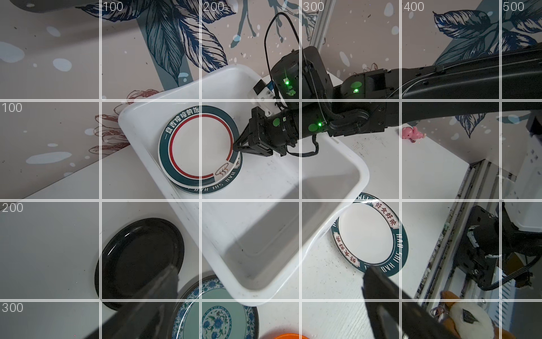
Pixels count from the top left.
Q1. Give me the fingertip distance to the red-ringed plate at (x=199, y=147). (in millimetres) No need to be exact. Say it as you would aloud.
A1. Four hundred three millimetres.

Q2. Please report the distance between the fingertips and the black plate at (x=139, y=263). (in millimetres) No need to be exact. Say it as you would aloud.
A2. Three hundred ninety-one millimetres.

